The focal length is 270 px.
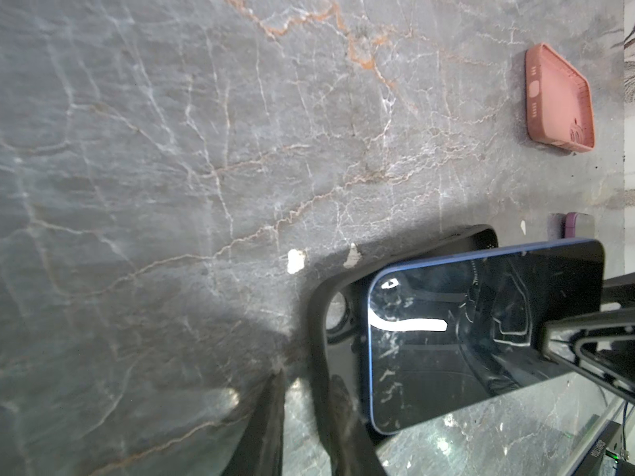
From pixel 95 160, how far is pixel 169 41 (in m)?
0.040

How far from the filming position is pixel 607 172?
407mm

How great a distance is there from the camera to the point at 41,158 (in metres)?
0.062

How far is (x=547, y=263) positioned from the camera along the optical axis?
0.490 ft

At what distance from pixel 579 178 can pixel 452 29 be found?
10.87 inches

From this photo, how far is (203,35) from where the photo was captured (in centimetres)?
8.3

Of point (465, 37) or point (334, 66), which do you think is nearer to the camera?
point (334, 66)

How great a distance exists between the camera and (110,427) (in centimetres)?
7.0

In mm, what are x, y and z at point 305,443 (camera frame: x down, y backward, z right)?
(77, -107, -5)

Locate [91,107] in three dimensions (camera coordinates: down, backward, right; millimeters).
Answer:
(-33, -67, -60)

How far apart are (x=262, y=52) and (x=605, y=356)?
20.6 cm

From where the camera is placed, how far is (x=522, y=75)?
0.231 metres

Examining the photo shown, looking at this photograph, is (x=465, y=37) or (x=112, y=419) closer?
(x=112, y=419)

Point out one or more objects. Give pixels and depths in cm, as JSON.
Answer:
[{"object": "black phone case", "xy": [320, 329], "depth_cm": 10.0}]

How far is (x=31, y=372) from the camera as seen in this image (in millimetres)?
61

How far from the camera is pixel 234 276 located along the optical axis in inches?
3.53

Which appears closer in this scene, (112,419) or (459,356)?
(112,419)

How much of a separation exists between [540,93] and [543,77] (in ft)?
0.114
